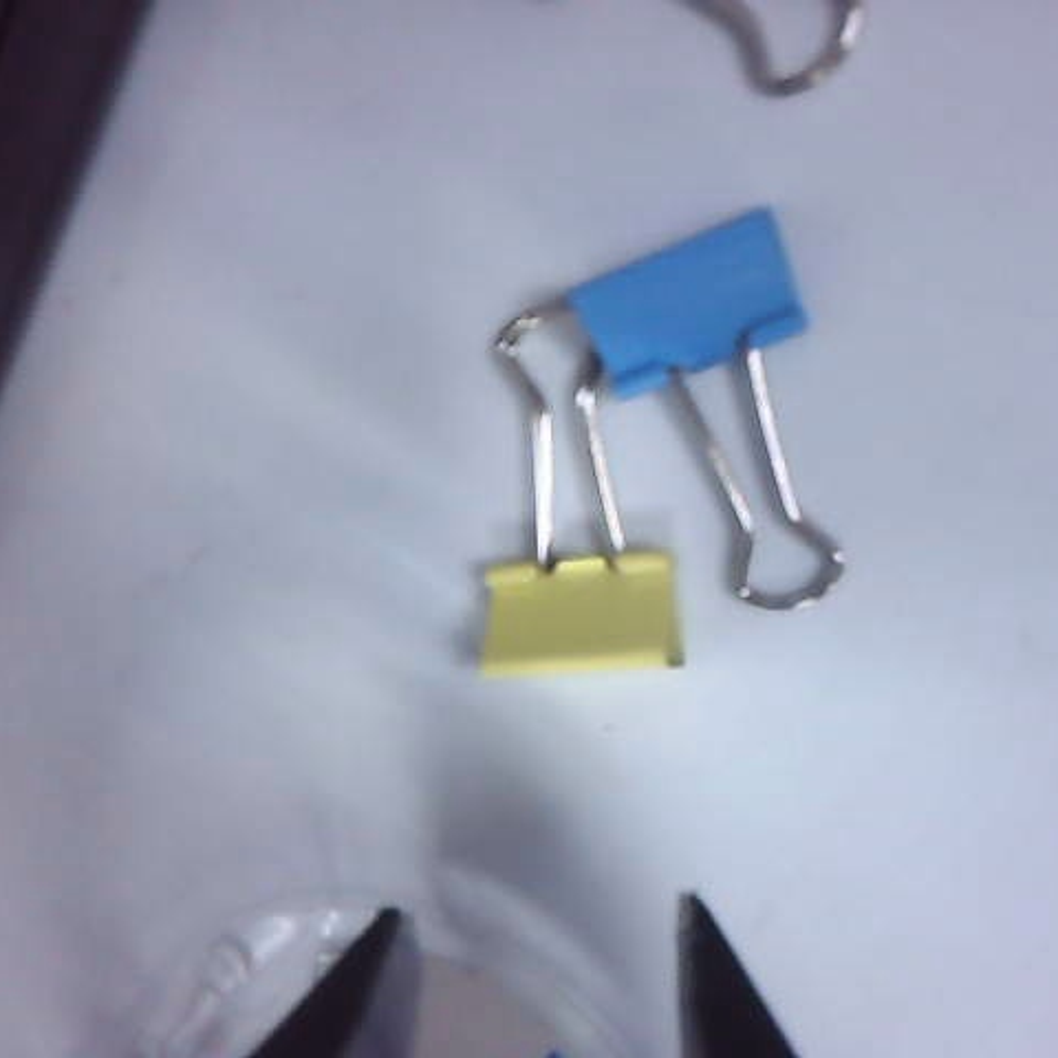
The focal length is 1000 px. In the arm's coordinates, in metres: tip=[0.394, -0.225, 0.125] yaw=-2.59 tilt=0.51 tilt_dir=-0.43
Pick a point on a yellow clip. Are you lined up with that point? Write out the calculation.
Yellow clip: at (585, 616)
Where the gripper would land: (674, 783)
Error right in the image: about -0.010 m
Error up in the image: about 0.024 m
Image right, in the arm's axes = (cos(yaw), sin(yaw)) = (cos(-2.59), sin(-2.59)) = (-0.852, -0.524)
Image up, in the arm's axes = (-sin(yaw), cos(yaw)) = (0.524, -0.852)
Move = error right * image right + error up * image up = -0.010 * (-0.852, -0.524) + 0.024 * (0.524, -0.852) = (0.021, -0.015) m
Goal = tip + move = (0.394, -0.225) + (0.021, -0.015) = (0.415, -0.240) m
Length of the move = sqrt(0.021^2 + (-0.015)^2) = 0.026 m
Lined up (within 0.02 m)? 0.026 >= 0.02, so no
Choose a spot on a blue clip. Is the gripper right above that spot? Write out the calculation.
Blue clip: at (706, 298)
Where the gripper would land: (674, 783)
Error right in the image: about 0.006 m
Error up in the image: about 0.065 m
Image right, in the arm's axes = (cos(yaw), sin(yaw)) = (cos(-2.59), sin(-2.59)) = (-0.852, -0.524)
Image up, in the arm's axes = (-sin(yaw), cos(yaw)) = (0.524, -0.852)
Move = error right * image right + error up * image up = 0.006 * (-0.852, -0.524) + 0.065 * (0.524, -0.852) = (0.029, -0.059) m
Goal = tip + move = (0.394, -0.225) + (0.029, -0.059) = (0.423, -0.284) m
Length of the move = sqrt(0.029^2 + (-0.059)^2) = 0.066 m
Lined up (within 0.02 m)? 0.066 >= 0.02, so no
